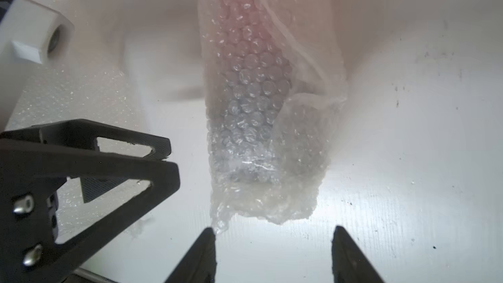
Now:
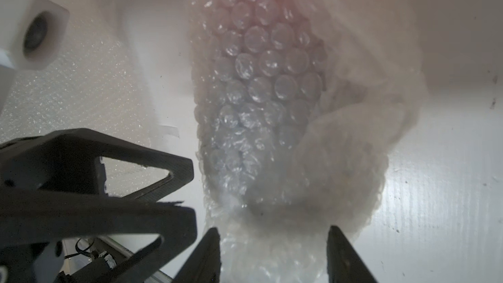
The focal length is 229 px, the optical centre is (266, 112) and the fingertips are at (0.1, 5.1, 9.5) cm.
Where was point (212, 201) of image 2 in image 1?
[220, 170]
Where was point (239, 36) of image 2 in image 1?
[241, 59]
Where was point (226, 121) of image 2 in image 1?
[232, 110]
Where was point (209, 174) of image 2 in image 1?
[217, 150]
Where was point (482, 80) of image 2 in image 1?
[388, 89]
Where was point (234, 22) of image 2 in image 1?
[238, 51]
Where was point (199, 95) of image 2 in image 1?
[208, 100]
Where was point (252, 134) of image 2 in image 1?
[249, 116]
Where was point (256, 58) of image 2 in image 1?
[251, 72]
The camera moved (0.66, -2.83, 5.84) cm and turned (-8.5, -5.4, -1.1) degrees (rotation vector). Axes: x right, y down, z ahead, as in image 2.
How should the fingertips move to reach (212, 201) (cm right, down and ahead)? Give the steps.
Match in image 1: (220, 170)
Lens distortion: small
With the camera's turn undone = (220, 170) rotated by (8.5, 5.4, 1.1) degrees = (242, 134)
Parallax in y = 134 - 201 = -67 px
Pixels from centre = 134 - 112 = 22 px
Depth = (focal length * move down - pixels from centre * move ahead) / parallax = (229 * (-2.83) - 22 * 5.84) / (-67) = (-648.07 - 128.48) / (-67) = -776.55 / (-67) = 11.6 cm
Right of the camera ~ -2.8 cm
Down from the camera ~ 4.2 cm
From the fingertips = (right, down, depth) - fingertips = (-2.8, 4.2, 11.6) - (0.1, 5.1, 9.5) = (-2.9, -0.9, 2.1) cm
Is that point where the fingertips would close? no
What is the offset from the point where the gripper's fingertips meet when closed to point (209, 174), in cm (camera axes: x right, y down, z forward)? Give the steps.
Match in image 1: (217, 150)
Lens distortion: small
With the camera's turn undone = (217, 150) rotated by (8.5, 5.4, 1.1) degrees = (239, 115)
Parallax in y = 115 - 174 = -59 px
Pixels from centre = 115 - 112 = 3 px
Depth = (focal length * move down - pixels from centre * move ahead) / parallax = (229 * (-2.83) - 3 * 5.84) / (-59) = (-648.07 - 17.52) / (-59) = -665.59 / (-59) = 11.3 cm
Right of the camera ~ -2.8 cm
Down from the camera ~ 2.9 cm
From the fingertips = (right, down, depth) - fingertips = (-2.8, 2.9, 11.3) - (0.1, 5.1, 9.5) = (-2.9, -2.2, 1.8) cm
Is that point where the fingertips would close? no
